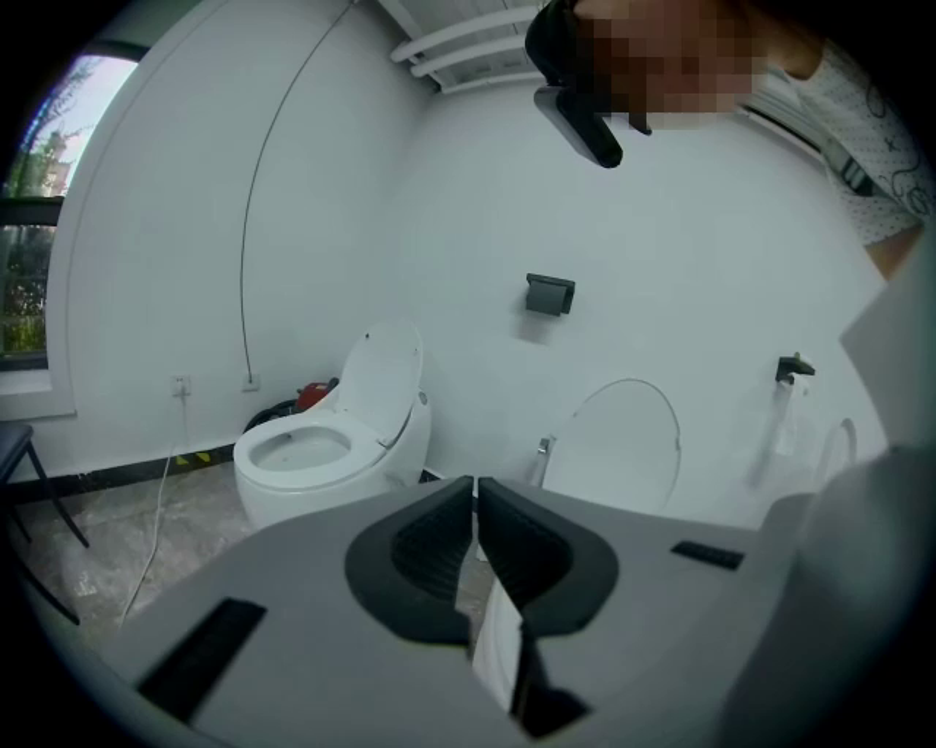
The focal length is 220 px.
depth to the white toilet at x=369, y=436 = 66 centimetres
